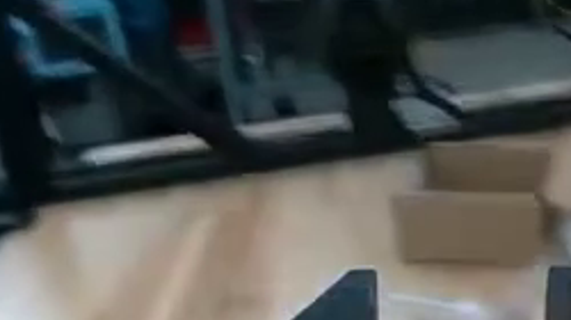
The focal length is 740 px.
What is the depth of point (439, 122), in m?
0.78
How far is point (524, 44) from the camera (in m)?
4.14
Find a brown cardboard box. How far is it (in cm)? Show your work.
Location: (471, 218)
Endpoints: (394, 200), (542, 205)
Apparent size = √((542 − 394)² + (205 − 200)²) = 148 px
Real size ≈ 10.2 cm
Depth = focal length × real size ÷ apparent size = 740 × 10.2 ÷ 148 = 51.0 cm
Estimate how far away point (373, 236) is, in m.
0.58
